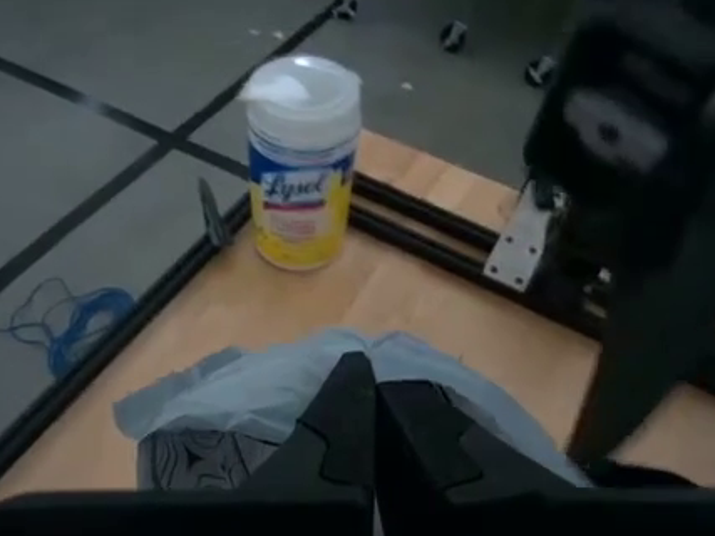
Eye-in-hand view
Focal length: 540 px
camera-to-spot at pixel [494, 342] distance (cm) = 59.8
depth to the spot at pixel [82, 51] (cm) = 247.5
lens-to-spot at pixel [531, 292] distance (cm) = 61.8
